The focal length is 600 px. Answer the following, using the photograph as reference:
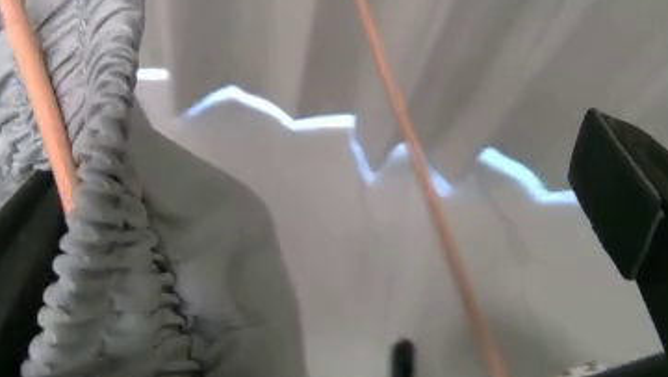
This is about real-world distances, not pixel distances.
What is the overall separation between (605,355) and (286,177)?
0.713 m

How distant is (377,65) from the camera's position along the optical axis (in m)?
1.049

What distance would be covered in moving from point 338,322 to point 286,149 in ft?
1.219

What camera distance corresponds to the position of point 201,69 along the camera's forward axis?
3.850ft

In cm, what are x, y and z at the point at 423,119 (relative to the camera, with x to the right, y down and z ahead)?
(17.1, -13.4, 115.9)

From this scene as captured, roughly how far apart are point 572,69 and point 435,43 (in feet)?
0.770

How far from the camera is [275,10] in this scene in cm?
101.7

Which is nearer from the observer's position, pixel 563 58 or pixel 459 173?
pixel 563 58

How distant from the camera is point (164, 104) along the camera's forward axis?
125.1 centimetres

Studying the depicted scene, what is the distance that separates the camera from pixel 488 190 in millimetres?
1306

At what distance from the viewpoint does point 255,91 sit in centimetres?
123.9

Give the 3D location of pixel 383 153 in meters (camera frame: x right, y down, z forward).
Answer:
(0.097, -0.074, 1.219)

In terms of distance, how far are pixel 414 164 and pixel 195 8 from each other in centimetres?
55.4

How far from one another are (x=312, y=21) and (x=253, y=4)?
0.109m

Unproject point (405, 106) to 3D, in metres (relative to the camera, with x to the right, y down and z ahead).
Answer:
(0.127, -0.149, 1.085)

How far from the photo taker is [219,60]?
1161mm

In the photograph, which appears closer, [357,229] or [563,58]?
[563,58]

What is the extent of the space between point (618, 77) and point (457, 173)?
1.233 ft

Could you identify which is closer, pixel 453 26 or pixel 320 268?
pixel 453 26

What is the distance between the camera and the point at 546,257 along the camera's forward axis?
1262mm

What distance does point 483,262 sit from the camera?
1227mm
